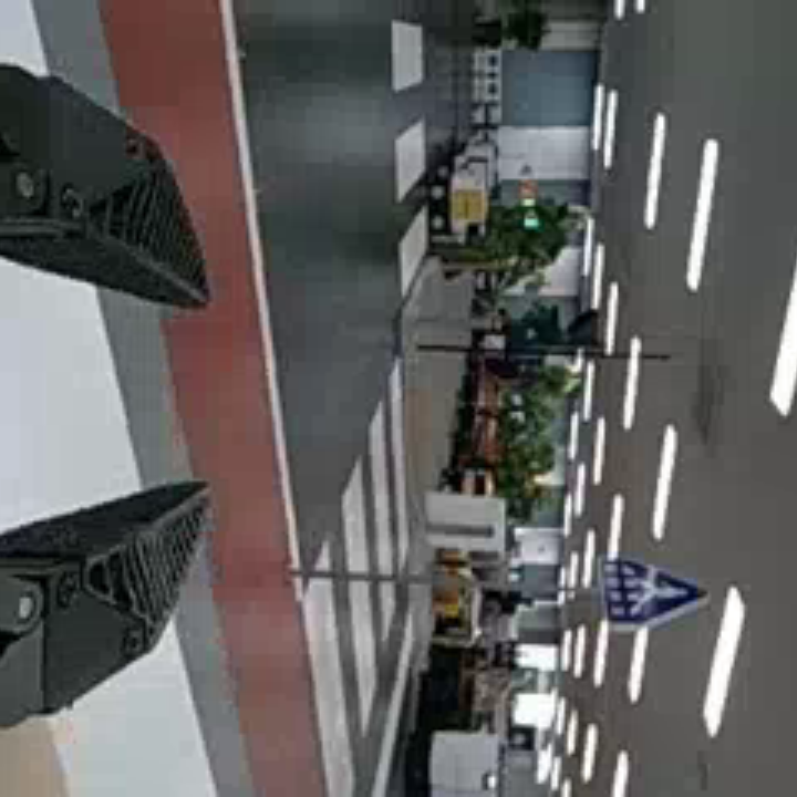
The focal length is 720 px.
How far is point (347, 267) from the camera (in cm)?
481.8
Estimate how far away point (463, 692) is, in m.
9.447
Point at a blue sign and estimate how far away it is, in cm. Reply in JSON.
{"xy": [652, 596], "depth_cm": 337.4}
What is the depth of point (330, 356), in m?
4.403
